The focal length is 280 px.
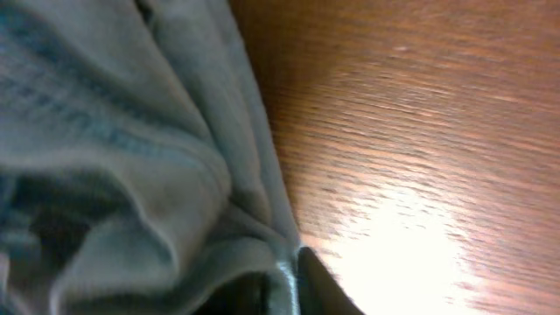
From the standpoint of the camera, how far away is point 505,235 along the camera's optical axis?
0.340ft

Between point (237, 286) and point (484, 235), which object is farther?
point (484, 235)

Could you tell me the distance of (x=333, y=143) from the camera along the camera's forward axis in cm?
9.7

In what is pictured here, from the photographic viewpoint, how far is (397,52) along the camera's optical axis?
0.278 ft

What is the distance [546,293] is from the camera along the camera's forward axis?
0.112m

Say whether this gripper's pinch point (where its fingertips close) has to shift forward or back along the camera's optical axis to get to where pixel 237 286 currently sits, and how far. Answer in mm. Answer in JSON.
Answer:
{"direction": "back", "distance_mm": 27}

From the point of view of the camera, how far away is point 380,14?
0.267 feet

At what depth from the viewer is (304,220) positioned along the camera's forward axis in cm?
10.9

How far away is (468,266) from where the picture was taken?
11.0 centimetres

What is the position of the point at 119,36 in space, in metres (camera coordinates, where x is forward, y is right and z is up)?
(0.078, -0.044, 0.033)

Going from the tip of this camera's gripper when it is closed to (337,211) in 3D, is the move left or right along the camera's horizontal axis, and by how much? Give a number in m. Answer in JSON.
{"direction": "right", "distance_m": 0.022}

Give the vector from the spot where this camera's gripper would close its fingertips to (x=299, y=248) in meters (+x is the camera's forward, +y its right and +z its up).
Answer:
(0.016, 0.009, -0.001)

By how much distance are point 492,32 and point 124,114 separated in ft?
0.362

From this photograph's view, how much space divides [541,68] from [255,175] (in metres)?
0.092

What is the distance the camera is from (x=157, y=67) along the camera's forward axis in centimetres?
8.2

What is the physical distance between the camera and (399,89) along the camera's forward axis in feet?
0.290

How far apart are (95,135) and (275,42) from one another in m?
0.062

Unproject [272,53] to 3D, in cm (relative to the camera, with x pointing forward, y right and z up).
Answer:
(8.8, -0.2, 3.2)

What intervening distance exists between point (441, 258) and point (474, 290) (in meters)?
0.022

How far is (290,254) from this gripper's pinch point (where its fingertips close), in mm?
14

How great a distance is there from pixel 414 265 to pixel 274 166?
69mm

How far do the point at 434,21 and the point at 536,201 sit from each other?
7.3cm

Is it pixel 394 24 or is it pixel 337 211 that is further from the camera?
pixel 337 211

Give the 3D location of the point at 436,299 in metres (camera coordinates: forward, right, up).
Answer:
(0.118, 0.066, -0.060)

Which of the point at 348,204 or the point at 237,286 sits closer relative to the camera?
the point at 237,286
